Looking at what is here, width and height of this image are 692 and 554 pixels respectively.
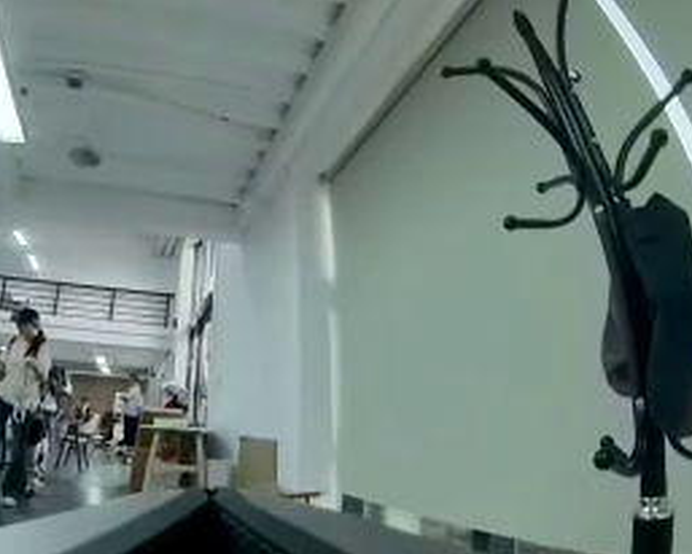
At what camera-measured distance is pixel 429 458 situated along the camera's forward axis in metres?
1.444

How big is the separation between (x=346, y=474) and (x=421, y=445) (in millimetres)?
568

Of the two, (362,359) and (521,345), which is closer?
(521,345)

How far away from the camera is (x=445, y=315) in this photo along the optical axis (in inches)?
58.96

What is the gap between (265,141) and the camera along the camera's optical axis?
8.326 feet

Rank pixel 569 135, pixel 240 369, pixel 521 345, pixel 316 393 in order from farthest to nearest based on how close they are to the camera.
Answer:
pixel 240 369 > pixel 316 393 > pixel 521 345 > pixel 569 135

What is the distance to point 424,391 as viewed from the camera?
5.043ft

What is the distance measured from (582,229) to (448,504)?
0.943 metres

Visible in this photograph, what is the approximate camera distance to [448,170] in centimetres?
155.9

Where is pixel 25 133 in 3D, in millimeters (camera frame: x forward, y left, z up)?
(1633, 1636, 810)

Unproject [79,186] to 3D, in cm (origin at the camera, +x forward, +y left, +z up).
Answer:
(264.1, 201.7, 74.0)

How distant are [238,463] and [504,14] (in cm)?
284.1

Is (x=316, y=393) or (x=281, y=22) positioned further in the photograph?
(x=316, y=393)

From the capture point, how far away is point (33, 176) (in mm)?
2401

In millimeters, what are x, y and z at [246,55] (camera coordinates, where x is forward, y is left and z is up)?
(1871, 445, 1130)

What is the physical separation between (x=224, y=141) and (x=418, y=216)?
4.766 feet

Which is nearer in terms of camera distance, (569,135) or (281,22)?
(569,135)

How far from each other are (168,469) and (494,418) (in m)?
2.450

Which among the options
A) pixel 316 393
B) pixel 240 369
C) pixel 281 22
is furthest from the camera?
pixel 240 369

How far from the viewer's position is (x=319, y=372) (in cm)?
208.5

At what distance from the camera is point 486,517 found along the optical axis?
46.22 inches

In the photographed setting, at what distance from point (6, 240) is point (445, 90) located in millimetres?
4503

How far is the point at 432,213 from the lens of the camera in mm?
1622
